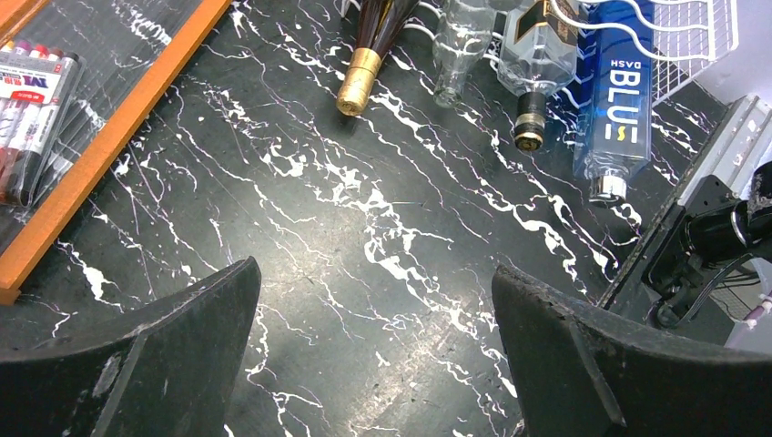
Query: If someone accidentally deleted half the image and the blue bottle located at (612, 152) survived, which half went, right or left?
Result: left
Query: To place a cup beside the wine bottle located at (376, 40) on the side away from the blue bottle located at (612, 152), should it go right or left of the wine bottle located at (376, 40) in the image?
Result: left
